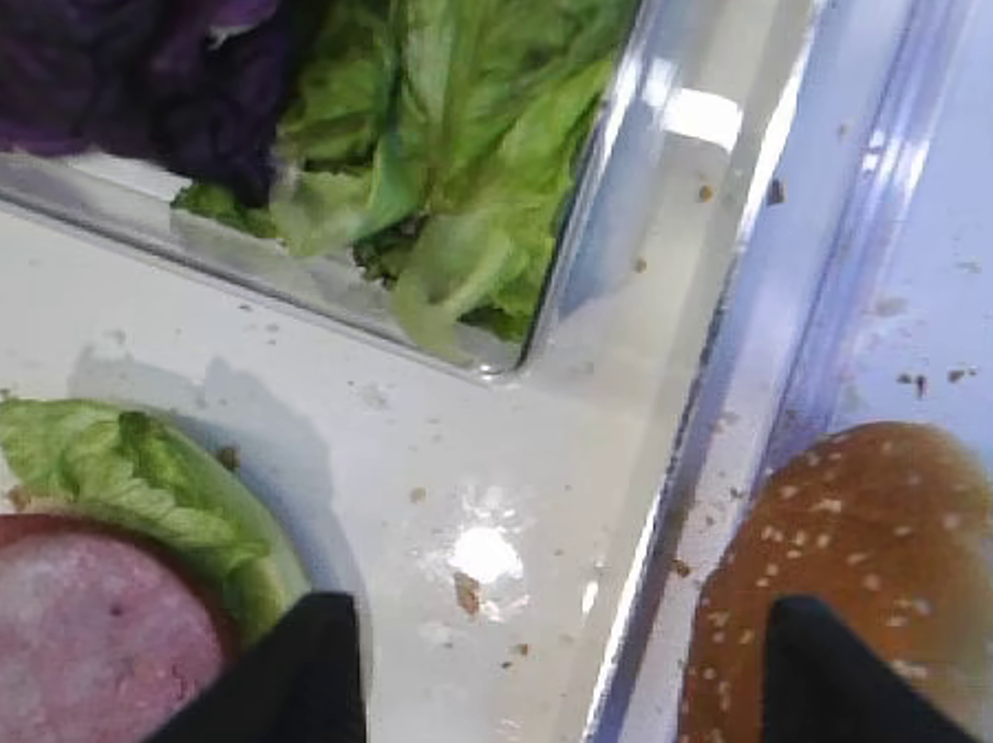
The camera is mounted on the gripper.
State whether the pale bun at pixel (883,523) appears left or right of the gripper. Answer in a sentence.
Aligning the TCP with the pale bun at pixel (883,523) requires a shift to the right.
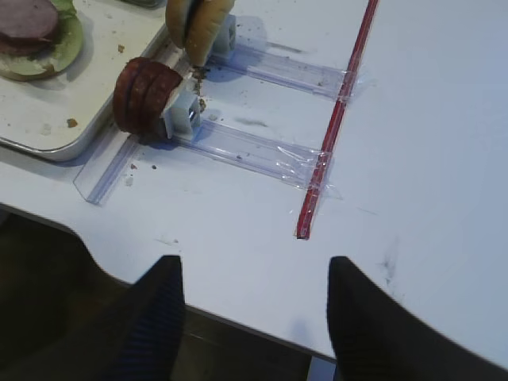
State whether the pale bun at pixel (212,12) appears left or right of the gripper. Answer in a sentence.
Aligning the TCP with the pale bun at pixel (212,12) requires a shift to the left.
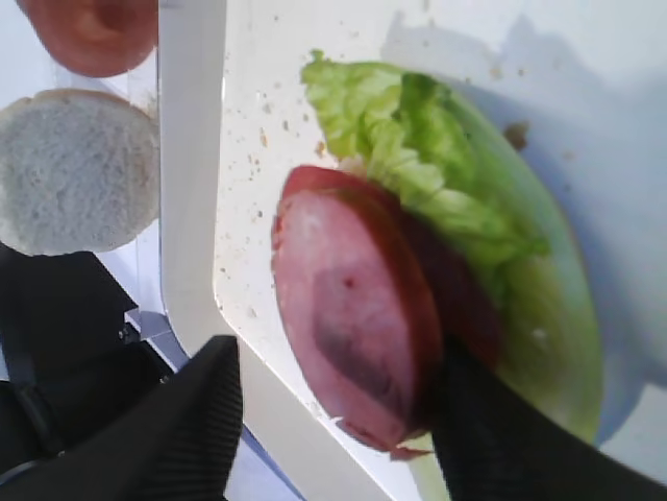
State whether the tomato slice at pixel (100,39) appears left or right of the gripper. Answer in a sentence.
Aligning the TCP with the tomato slice at pixel (100,39) requires a shift to the left.
